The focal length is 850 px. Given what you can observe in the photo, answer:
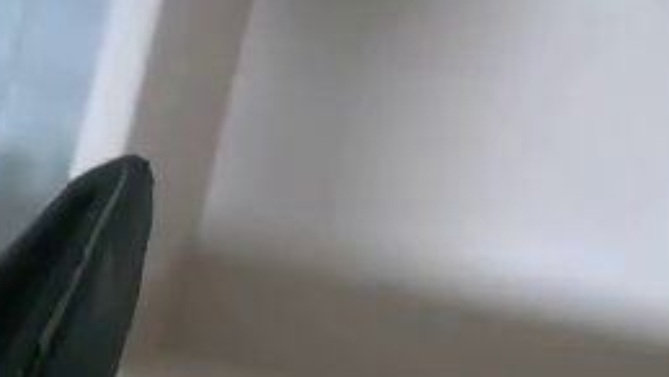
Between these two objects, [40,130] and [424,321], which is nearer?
[424,321]

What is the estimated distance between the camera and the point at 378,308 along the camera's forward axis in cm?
44.3

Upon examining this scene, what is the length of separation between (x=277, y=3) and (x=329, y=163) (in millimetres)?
91

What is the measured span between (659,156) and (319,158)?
179 millimetres

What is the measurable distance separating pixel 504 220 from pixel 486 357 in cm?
7.2

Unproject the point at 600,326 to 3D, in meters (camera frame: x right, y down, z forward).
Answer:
(0.138, 0.072, 0.426)

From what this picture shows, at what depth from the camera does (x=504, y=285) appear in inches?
17.04

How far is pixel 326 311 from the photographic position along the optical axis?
1.465 feet

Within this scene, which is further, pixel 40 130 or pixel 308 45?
pixel 40 130

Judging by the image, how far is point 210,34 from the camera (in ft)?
1.32

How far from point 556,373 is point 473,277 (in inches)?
2.59

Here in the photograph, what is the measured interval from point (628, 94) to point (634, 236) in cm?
7.5

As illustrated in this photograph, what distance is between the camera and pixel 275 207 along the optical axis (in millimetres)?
452

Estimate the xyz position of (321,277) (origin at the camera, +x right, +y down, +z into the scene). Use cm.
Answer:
(-0.6, 4.7, 44.8)

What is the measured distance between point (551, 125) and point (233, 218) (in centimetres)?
17.5

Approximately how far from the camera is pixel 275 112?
45.7cm

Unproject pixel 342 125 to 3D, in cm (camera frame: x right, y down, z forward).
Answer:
(0.5, -3.3, 45.2)

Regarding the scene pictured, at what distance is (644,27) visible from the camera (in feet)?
1.43

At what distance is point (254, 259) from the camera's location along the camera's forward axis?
1.486ft

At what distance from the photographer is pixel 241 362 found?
446 mm

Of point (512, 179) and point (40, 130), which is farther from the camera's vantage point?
point (40, 130)
